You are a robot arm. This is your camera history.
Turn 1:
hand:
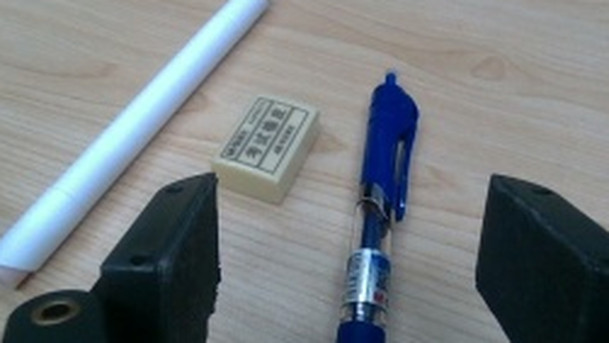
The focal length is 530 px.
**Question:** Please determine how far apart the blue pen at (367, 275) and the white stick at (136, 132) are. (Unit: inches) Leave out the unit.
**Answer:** 3.4

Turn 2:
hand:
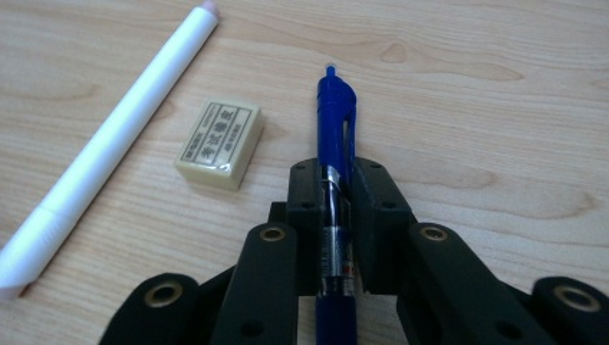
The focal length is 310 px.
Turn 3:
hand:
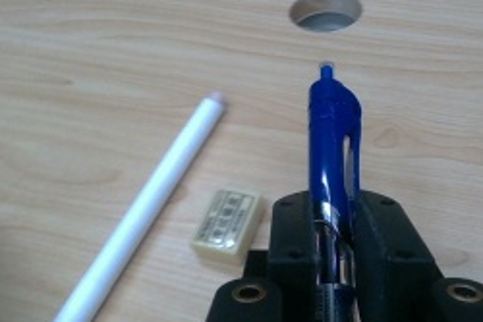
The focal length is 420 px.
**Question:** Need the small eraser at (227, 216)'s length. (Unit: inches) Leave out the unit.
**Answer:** 1.3

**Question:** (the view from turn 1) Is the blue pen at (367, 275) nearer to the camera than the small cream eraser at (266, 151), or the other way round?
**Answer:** blue pen

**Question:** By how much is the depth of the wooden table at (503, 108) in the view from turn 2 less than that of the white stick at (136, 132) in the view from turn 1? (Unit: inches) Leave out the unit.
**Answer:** 1.3

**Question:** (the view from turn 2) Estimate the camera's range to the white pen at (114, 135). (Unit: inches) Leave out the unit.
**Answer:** 4.7

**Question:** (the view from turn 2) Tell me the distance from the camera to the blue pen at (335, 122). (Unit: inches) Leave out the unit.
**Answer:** 4.1

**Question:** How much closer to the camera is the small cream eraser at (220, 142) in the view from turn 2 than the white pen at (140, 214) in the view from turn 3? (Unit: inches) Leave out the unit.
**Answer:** 3.1

